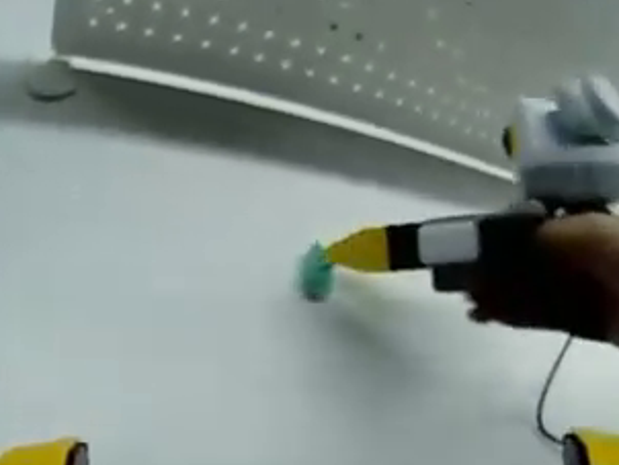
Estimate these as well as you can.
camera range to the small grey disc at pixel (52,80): 31.6 centimetres
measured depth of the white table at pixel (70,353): 20.0 centimetres
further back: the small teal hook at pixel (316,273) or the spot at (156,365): the small teal hook at pixel (316,273)
